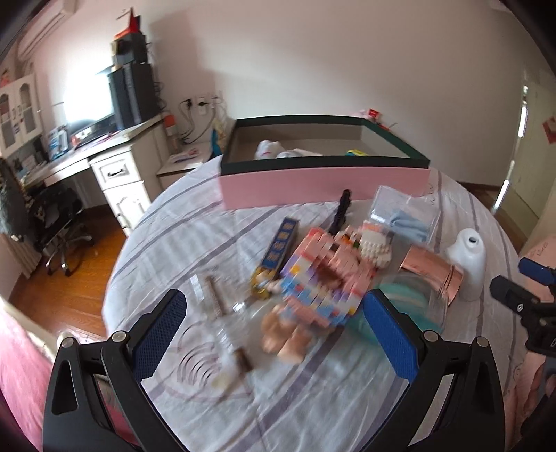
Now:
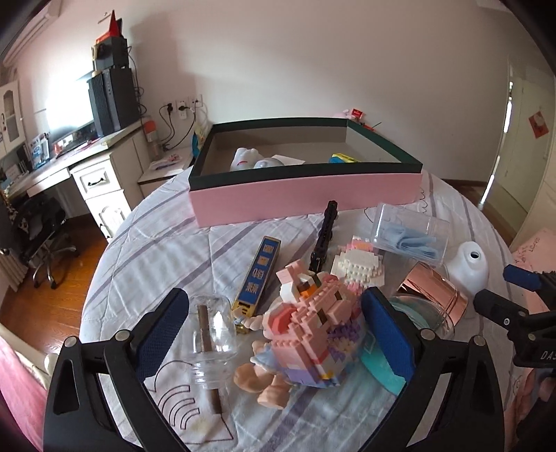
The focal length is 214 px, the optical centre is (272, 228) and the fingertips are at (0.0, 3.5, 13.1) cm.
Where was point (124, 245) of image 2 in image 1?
[153, 224]
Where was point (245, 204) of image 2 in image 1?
[268, 190]
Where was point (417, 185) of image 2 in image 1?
[425, 180]
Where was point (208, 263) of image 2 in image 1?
[234, 239]
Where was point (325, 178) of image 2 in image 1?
[340, 169]
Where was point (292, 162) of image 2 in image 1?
[311, 154]
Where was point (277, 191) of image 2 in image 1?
[297, 179]
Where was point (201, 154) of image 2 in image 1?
[227, 145]
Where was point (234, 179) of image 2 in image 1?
[259, 166]
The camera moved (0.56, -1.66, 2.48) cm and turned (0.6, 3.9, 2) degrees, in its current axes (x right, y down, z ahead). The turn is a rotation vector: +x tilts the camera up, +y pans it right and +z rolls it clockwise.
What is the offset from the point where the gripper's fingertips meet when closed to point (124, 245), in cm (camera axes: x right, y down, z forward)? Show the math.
Same point in image 1: (153, 224)
Lens distortion: too large to triangulate
Depth by eye ≈ 20.0 cm
Right of the camera ≈ -16.8 cm
Down from the camera ≈ 1.9 cm
From the fingertips = (right, down, depth) − fingertips = (-16.8, 1.9, 20.0) − (0.0, 3.5, 13.1) = (-16.8, -1.6, 6.9) cm
Between the fingers? no
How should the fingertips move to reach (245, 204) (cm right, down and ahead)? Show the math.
Same point in image 1: (268, 190)
Lens distortion: too large to triangulate
Depth by eye ≈ 21.7 cm
Right of the camera = (x − centre x) × depth ÷ focal length = (245 − 272) × 21.7 ÷ 214 = -2.7 cm
Down from the camera = (y − centre y) × depth ÷ focal length = (204 − 228) × 21.7 ÷ 214 = -2.4 cm
From the fingertips = (right, down, depth) − fingertips = (-2.7, -2.4, 21.7) − (0.0, 3.5, 13.1) = (-2.7, -5.9, 8.6) cm
Between the fingers? no
